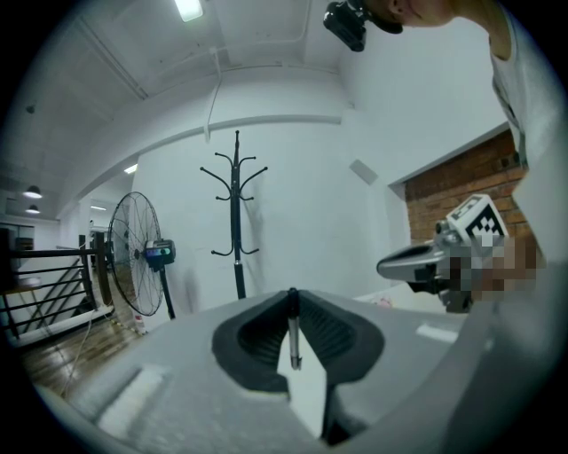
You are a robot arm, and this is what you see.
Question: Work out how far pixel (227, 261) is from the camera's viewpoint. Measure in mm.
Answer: Pixel (227, 261) has a depth from the camera of 894 millimeters.

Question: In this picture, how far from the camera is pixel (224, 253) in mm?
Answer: Seen from the camera, pixel (224, 253) lies at a depth of 898 millimeters.

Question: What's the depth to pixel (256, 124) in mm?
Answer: The camera is separated from pixel (256, 124) by 1010 millimeters.

